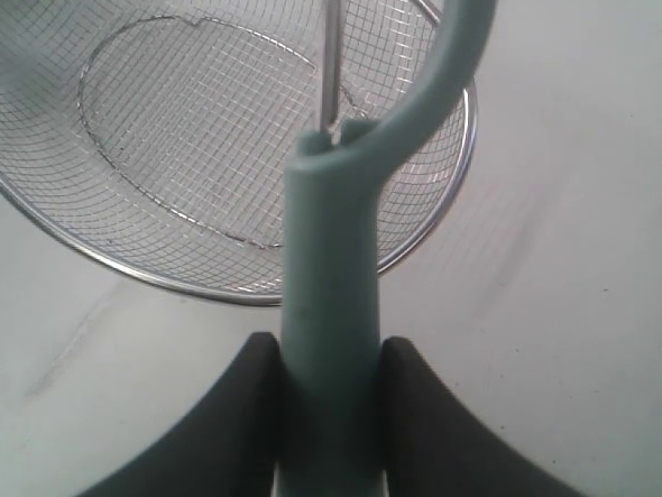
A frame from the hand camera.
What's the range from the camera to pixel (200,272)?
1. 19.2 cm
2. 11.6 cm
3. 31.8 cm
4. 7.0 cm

3

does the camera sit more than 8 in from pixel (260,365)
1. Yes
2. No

2

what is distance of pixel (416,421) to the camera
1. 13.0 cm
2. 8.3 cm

2

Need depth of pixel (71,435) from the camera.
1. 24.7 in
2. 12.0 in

2

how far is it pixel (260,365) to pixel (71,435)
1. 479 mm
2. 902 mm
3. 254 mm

3

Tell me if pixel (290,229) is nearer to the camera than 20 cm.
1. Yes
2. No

1

